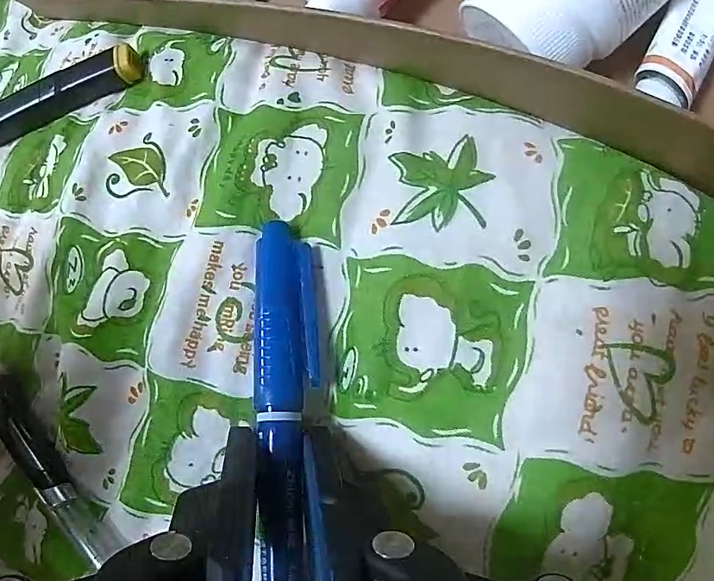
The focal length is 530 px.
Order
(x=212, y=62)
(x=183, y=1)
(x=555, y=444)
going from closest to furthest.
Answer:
1. (x=555, y=444)
2. (x=183, y=1)
3. (x=212, y=62)

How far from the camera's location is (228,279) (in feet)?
0.429

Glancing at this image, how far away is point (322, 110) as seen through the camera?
5.43 inches

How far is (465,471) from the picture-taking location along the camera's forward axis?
4.06 inches

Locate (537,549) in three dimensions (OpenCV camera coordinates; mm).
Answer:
(38, 51, 94)

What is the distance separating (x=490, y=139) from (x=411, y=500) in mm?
84

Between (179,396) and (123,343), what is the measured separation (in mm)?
24

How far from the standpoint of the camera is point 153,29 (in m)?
0.164

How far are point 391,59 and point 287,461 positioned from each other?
99mm

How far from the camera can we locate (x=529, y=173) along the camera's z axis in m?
0.116

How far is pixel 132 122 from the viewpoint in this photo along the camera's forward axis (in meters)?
0.154

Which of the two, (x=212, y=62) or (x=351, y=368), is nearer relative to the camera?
(x=351, y=368)

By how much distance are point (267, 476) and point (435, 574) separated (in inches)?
1.87

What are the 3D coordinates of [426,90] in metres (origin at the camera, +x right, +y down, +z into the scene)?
(0.019, -0.052, 0.133)

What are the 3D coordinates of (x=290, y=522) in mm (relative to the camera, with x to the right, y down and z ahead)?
(-13, 49, 105)

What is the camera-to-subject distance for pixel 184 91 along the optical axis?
0.495ft

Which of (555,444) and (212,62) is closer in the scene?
(555,444)

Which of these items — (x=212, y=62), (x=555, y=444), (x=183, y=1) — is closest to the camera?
(x=555, y=444)

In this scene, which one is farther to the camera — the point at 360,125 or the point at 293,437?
the point at 360,125

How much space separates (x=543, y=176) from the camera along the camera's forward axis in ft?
0.377

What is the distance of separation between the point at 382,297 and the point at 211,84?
0.281ft

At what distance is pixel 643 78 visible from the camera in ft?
0.346

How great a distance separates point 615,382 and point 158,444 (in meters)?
0.107
